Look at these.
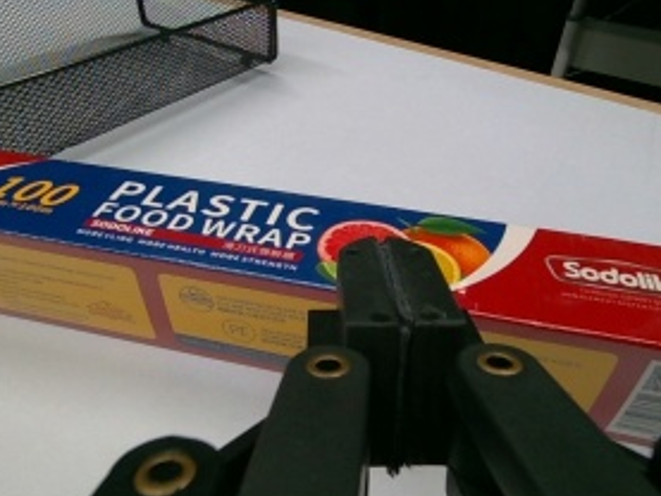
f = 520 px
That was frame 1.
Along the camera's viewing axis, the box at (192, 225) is 19 cm out.
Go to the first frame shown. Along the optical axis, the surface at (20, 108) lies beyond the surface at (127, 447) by 10 cm.
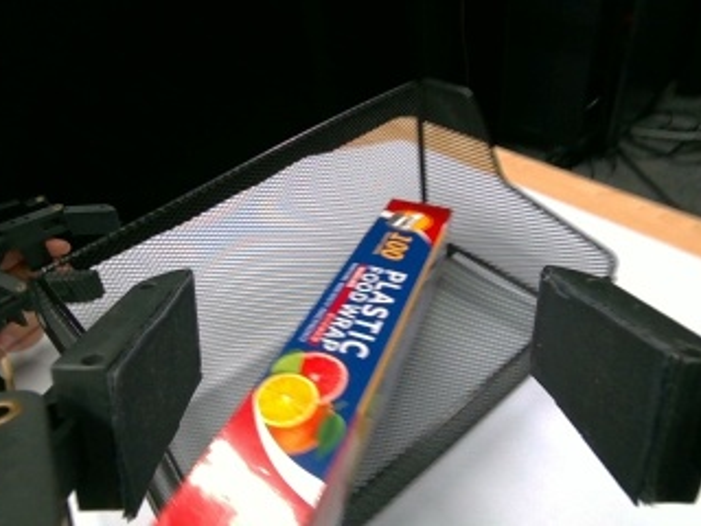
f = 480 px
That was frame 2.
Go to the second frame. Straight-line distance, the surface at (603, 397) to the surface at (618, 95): 166 cm.
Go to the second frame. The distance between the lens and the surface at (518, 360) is 30 cm.
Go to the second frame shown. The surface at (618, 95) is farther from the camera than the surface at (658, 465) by 139 cm.
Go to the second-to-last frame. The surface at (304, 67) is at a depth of 46 cm.
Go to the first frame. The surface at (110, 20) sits 51 cm from the camera.
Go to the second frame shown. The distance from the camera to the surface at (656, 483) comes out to 7 cm.
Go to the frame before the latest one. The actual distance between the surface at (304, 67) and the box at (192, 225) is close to 31 cm.
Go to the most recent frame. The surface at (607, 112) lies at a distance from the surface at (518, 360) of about 150 cm.
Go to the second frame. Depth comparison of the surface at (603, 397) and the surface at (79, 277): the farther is the surface at (79, 277).
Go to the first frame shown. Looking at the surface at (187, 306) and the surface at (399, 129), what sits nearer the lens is the surface at (187, 306).
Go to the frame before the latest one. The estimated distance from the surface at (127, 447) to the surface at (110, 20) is 47 cm.
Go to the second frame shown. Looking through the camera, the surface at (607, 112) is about 152 cm away.
